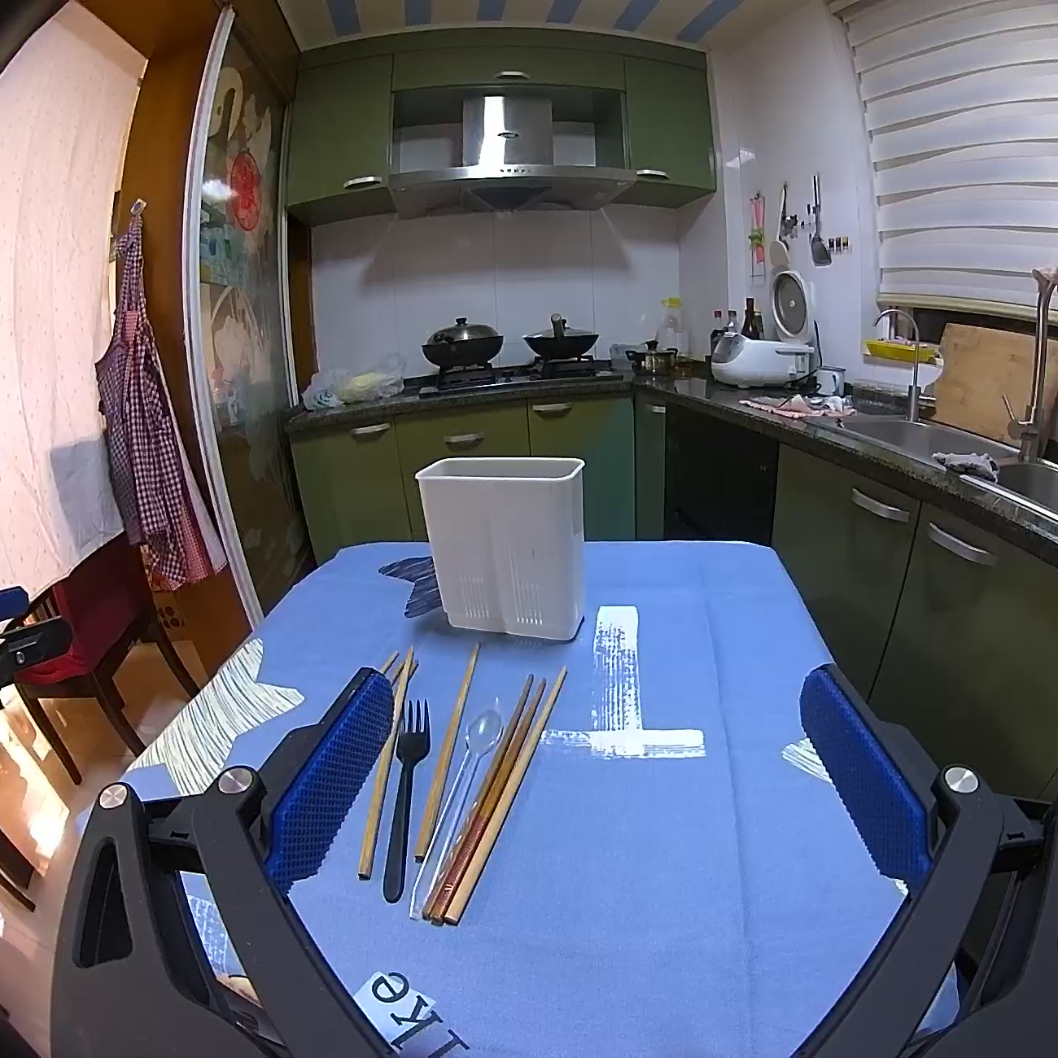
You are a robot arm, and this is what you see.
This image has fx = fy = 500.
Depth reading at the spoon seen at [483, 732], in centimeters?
35.4 cm.
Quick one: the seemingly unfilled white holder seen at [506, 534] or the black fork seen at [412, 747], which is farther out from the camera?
The seemingly unfilled white holder.
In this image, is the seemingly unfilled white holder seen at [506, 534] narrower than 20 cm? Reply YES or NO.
YES.
